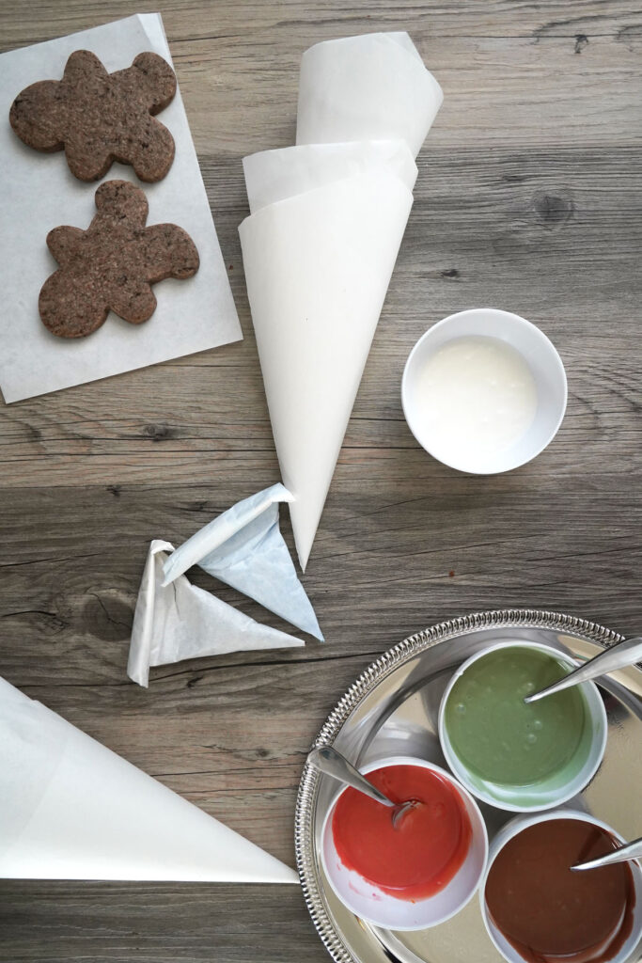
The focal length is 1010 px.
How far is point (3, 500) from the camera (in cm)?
59.1
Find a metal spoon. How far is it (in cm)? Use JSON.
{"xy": [355, 779], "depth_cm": 52.8}
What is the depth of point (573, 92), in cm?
58.9
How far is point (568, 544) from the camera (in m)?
0.596
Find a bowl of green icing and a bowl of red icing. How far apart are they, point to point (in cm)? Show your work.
Bowl of green icing: pixel (520, 729), depth ≈ 55.4 cm
Bowl of red icing: pixel (404, 848), depth ≈ 55.4 cm
Difference across the image ≈ 9.1 cm
Depth difference = 55.4 - 55.4 = 0.0 cm
Straight-line distance = √(difference across the image² + depth difference²) = √(9.1² + 0.0²) = 9.1 cm
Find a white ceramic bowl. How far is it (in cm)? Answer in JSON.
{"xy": [405, 908], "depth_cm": 54.2}
